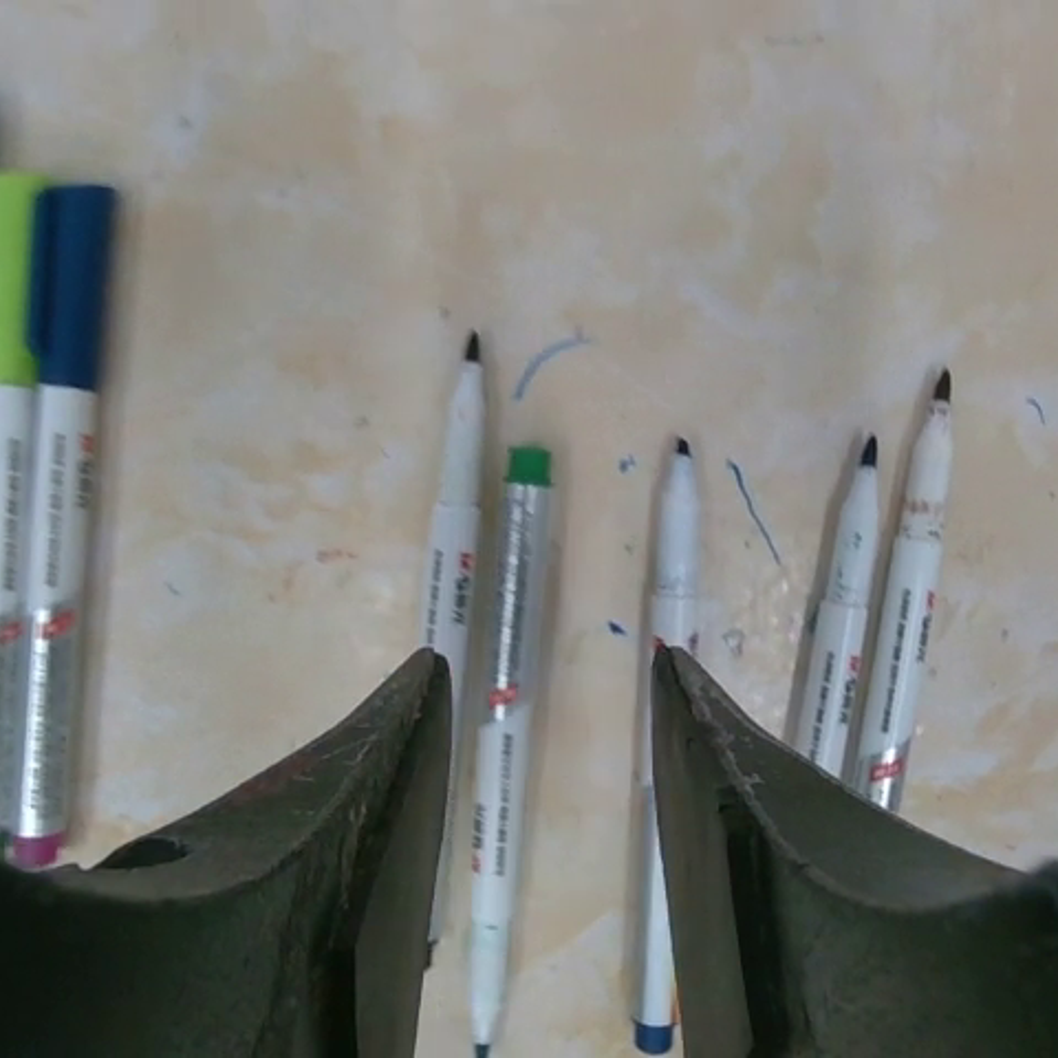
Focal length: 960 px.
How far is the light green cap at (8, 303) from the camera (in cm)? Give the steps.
Physical size ≈ 4.1 cm
Edge pixels: (5, 382), (14, 170)
Size in pixels = √((14 - 5)² + (382 - 170)²) = 212 px
Distance from the camera = focal length · physical size / size in pixels = 960 · 4.1 / 212 = 18.6 cm
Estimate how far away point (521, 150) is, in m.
0.199
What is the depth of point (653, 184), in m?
0.201
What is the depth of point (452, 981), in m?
0.210
